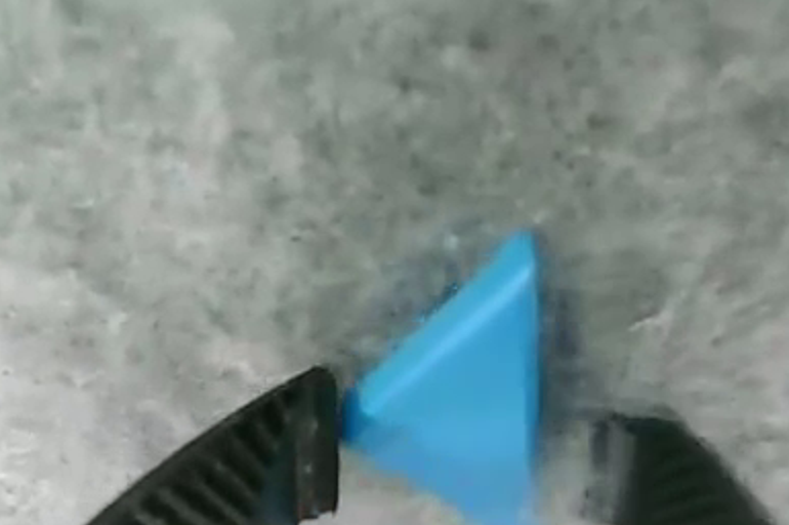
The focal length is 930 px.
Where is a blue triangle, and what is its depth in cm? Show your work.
Location: (458, 386)
Edges: (356, 385), (542, 391)
Apparent size = sqrt((542 - 356)^2 + (391 - 385)^2) = 186 px
Actual size ≈ 2.2 cm
Depth = focal length * actual size / apparent size = 930 * 2.2 / 186 = 11.0 cm
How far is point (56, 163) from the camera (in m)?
0.104
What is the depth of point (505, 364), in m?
0.101
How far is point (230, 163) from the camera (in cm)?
10.1
